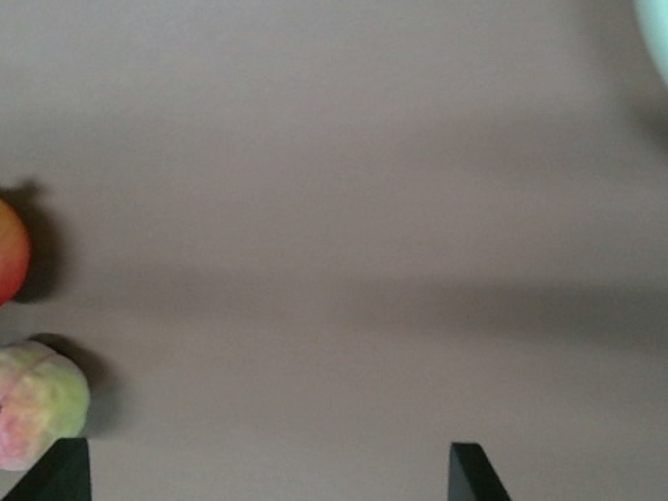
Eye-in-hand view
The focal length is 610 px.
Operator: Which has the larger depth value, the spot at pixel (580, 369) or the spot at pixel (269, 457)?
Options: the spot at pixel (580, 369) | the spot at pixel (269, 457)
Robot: the spot at pixel (269, 457)
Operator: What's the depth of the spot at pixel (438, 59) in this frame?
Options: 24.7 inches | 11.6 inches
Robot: 11.6 inches
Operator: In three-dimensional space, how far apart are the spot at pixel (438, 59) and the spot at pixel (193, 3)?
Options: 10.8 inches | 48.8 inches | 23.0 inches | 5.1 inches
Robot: 5.1 inches
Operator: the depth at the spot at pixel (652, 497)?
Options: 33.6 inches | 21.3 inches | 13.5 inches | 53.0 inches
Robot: 13.5 inches
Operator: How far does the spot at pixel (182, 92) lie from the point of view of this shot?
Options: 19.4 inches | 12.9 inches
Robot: 12.9 inches
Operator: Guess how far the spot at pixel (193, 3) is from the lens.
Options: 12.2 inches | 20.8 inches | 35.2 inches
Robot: 12.2 inches
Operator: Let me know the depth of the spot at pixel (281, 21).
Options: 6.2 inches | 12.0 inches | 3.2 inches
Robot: 12.0 inches
